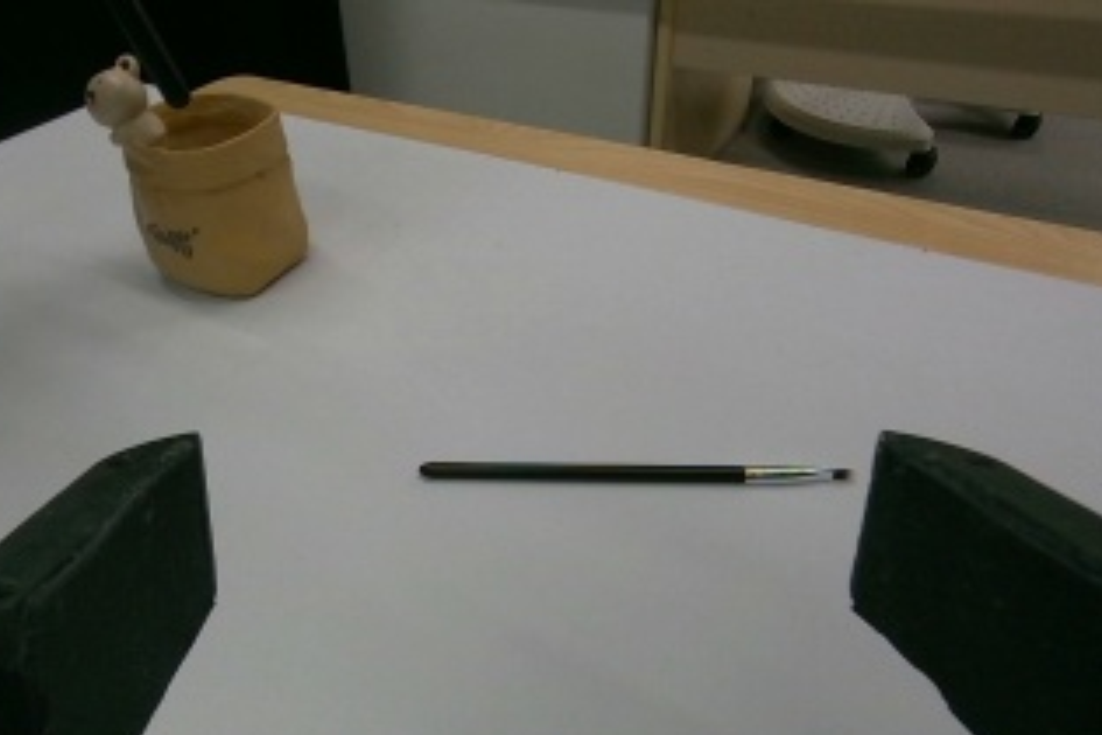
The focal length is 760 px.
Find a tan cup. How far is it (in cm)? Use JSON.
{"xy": [222, 218], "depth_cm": 35.0}
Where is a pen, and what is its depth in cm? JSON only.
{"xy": [467, 470], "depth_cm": 27.6}
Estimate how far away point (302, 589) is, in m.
0.25
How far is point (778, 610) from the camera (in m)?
0.23
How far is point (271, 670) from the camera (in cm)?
22.5
